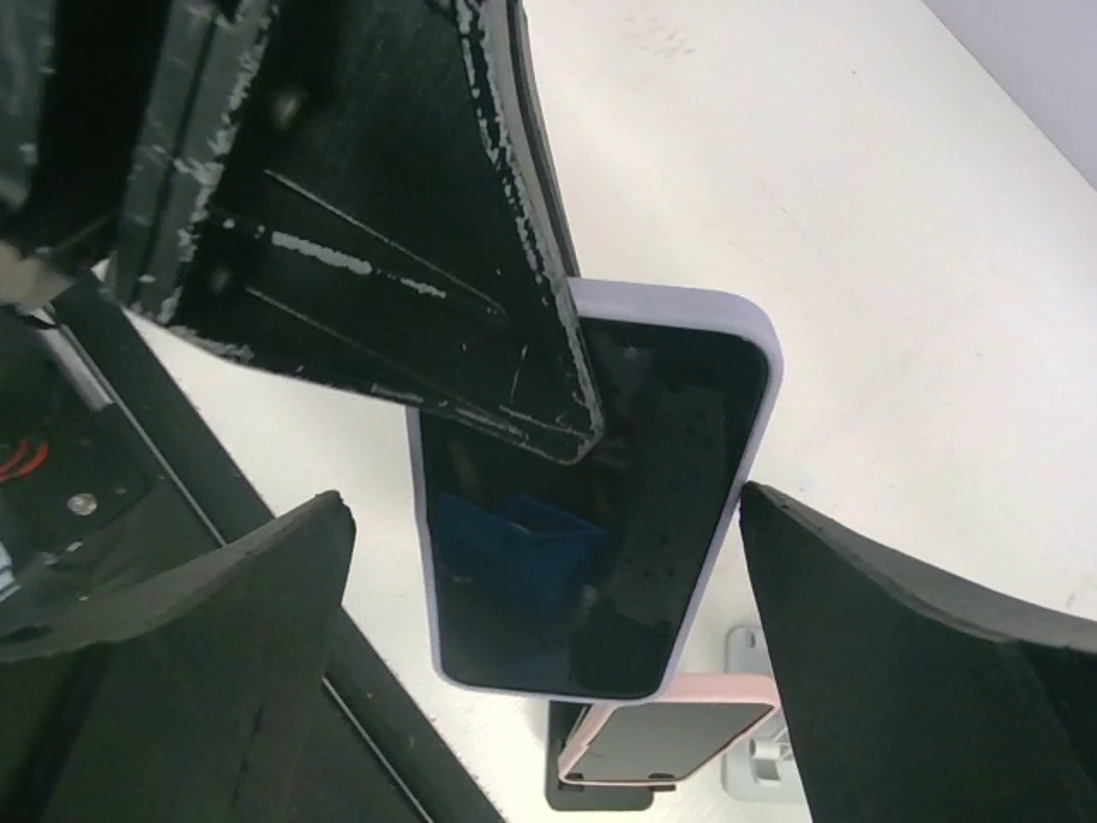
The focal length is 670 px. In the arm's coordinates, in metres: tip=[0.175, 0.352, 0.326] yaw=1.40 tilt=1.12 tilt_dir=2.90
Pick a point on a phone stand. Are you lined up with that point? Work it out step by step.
Phone stand: at (566, 798)
Going straight down, the gripper lands at: (539, 503)
Error right in the picture ~ 0.053 m
Error up in the picture ~ -0.153 m
Picture right, in the arm's axes = (cos(yaw), sin(yaw)) = (cos(1.40), sin(1.40)) = (0.170, 0.985)
Picture up, in the arm's axes = (-sin(yaw), cos(yaw)) = (-0.985, 0.170)
Move = error right * picture right + error up * picture up = 0.053 * (0.170, 0.985) + (-0.153) * (-0.985, 0.170) = (0.160, 0.026) m
New position = tip + move = (0.175, 0.352) + (0.160, 0.026) = (0.335, 0.378) m
Length of the move = sqrt(0.160**2 + 0.026**2) = 0.162 m
Lined up (within 0.02 m)? 0.162 >= 0.02, so no
